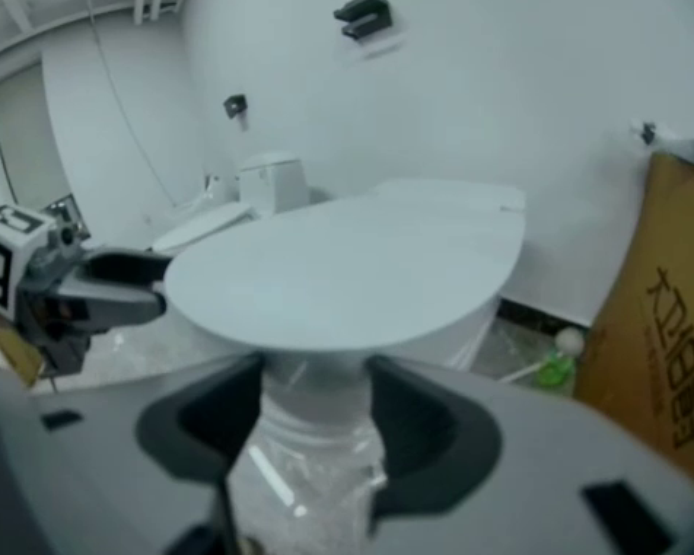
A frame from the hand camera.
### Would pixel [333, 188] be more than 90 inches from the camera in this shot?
No

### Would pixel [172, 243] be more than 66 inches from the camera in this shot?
No

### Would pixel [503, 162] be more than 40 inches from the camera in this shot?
No

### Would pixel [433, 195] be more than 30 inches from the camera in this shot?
No

